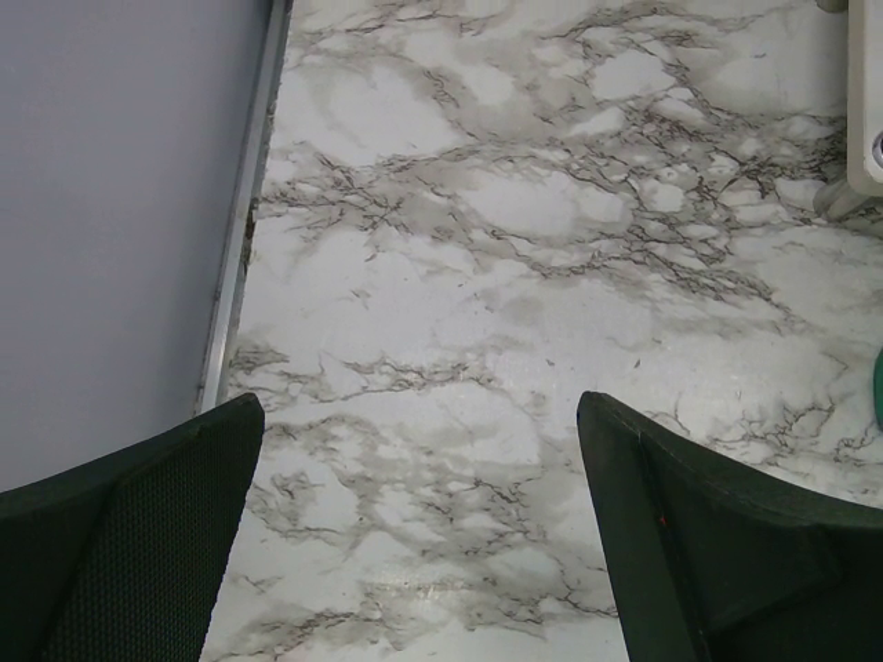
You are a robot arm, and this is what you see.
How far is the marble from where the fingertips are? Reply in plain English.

The marble is located 262 millimetres from the end effector's fingertips.

